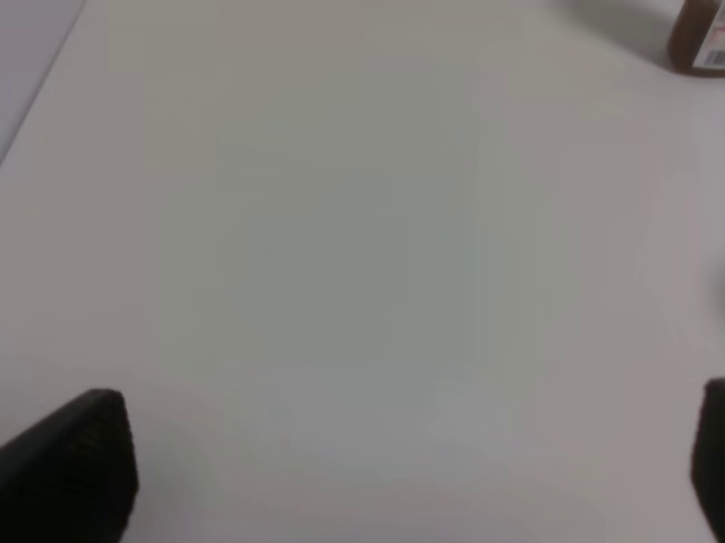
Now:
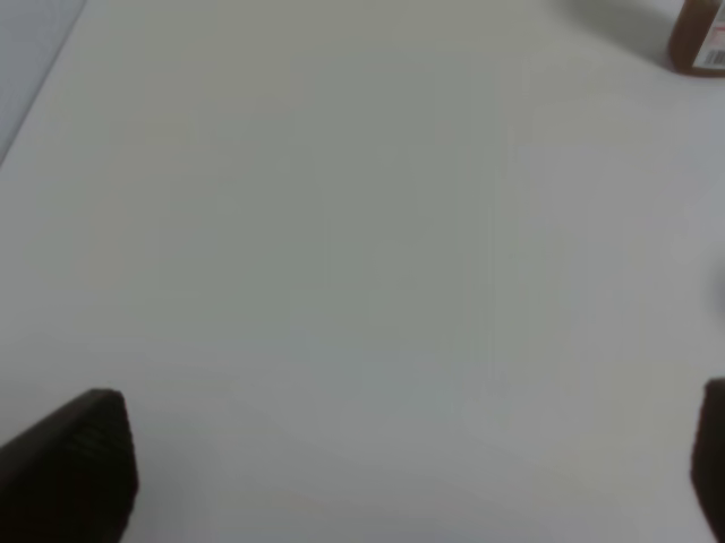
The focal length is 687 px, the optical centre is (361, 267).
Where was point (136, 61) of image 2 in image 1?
[134, 62]
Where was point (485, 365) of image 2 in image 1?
[483, 367]
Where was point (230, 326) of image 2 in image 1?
[228, 328]
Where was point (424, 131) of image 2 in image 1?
[422, 132]
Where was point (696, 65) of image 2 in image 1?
[696, 65]
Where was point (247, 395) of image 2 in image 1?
[245, 397]
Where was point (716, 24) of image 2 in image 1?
[716, 24]
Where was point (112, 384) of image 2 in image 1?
[111, 384]
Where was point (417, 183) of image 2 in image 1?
[416, 184]
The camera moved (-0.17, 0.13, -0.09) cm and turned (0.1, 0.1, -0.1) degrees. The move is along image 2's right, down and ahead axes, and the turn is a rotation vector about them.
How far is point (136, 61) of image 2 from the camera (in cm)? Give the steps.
Match in image 1: (134, 62)
Lens distortion: small
With the camera's turn undone = (134, 62) rotated by (-0.1, -0.1, 0.1) degrees = (133, 63)
Disparity in x = 133 - 136 = -3 px, too small to triangulate
Depth ~ 54.2 cm
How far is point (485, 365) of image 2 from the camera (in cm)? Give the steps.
Match in image 1: (483, 367)
Lens distortion: small
With the camera's turn undone = (483, 367) rotated by (-0.1, -0.1, 0.1) degrees = (482, 368)
Disparity in x = 482 - 485 = -3 px, too small to triangulate
Depth ~ 36.4 cm
